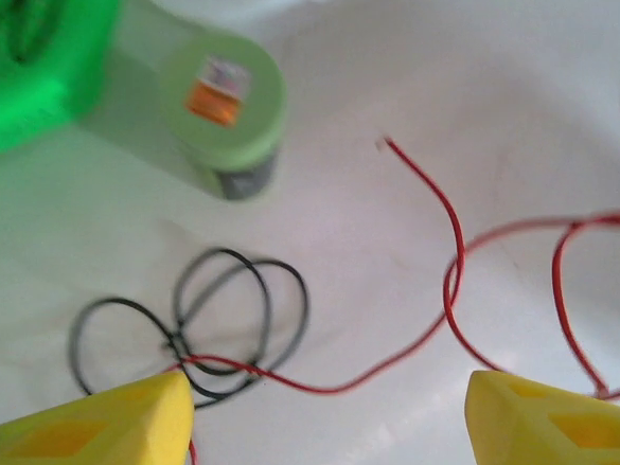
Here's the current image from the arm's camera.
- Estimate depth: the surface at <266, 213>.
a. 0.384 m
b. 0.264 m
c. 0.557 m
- b
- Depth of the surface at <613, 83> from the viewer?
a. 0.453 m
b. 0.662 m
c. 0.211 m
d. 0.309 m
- d
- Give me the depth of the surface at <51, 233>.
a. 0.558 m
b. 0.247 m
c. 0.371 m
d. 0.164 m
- b
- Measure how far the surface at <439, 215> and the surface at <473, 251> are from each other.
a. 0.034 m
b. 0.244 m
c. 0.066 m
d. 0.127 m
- a
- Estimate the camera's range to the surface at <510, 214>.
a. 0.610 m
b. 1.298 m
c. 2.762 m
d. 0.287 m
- d
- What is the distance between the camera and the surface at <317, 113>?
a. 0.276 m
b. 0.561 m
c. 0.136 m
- a
